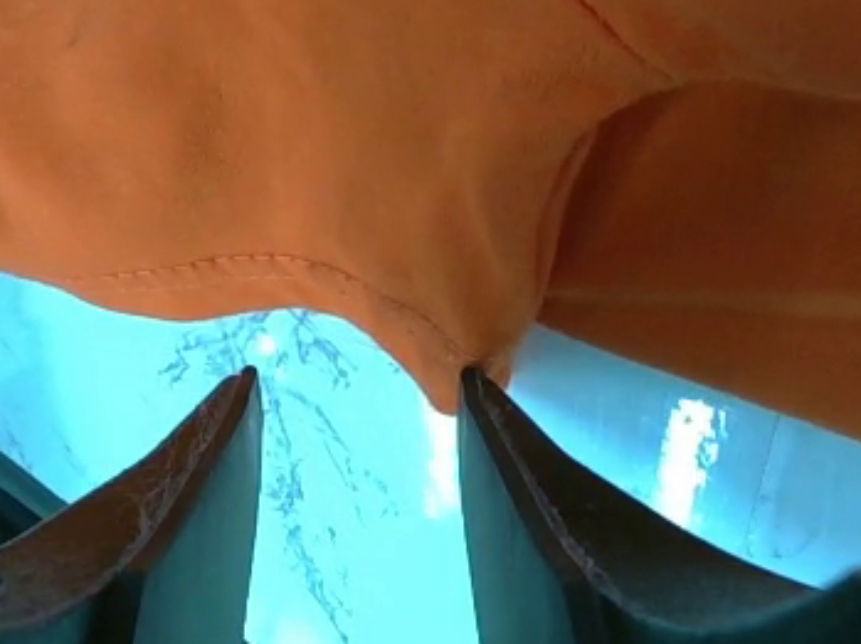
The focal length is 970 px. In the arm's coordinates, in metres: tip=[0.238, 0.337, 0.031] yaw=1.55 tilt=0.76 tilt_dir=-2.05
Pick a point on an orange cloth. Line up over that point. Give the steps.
Orange cloth: pixel (701, 20)
Where the gripper would land: (397, 368)
Gap right in the image ≈ 0.042 m
Gap up in the image ≈ 0.067 m
Image right, in the arm's axes = (cos(yaw), sin(yaw)) = (cos(1.55), sin(1.55)) = (0.021, 1.000)
Image up, in the arm's axes = (-sin(yaw), cos(yaw)) = (-1.000, 0.021)
Move = gap right * image right + gap up * image up = 0.042 * (0.021, 1.000) + 0.067 * (-1.000, 0.021) = (-0.066, 0.043) m
New position = tip + move = (0.238, 0.337) + (-0.066, 0.043) = (0.172, 0.380) m
Distance to move = sqrt((-0.066)^2 + 0.043^2) = 0.079 m
Lined up before moving (within 0.02 m)? 0.079 >= 0.02, so no
